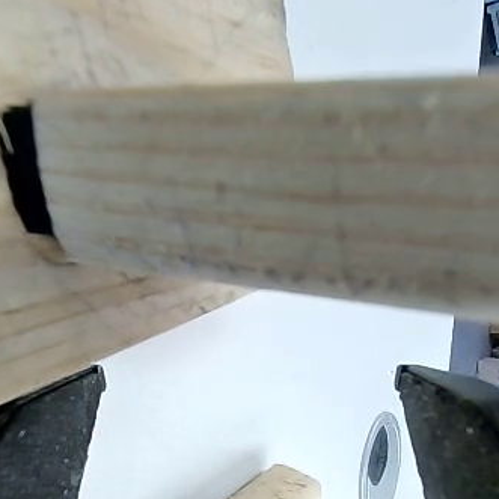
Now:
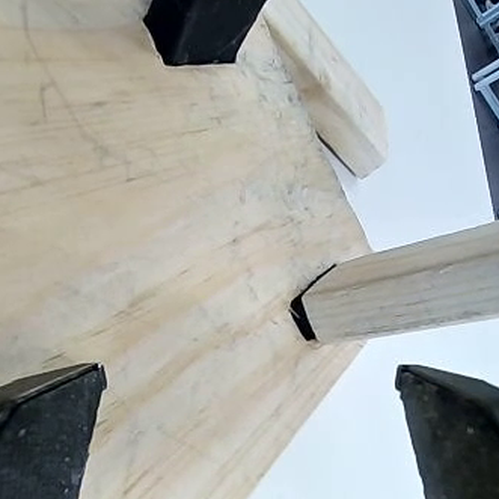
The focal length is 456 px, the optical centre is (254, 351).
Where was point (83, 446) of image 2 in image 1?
on the gripper
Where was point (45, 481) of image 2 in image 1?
on the gripper
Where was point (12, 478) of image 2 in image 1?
on the gripper
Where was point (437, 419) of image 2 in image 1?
on the gripper
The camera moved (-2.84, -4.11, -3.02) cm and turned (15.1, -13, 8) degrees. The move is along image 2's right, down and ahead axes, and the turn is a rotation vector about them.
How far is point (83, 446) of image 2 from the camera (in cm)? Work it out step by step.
Same point in image 1: it moves with the camera, so can't triangulate
Depth: about 8.8 cm
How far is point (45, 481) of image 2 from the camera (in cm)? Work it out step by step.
Same point in image 1: it moves with the camera, so can't triangulate
Depth: about 7.6 cm
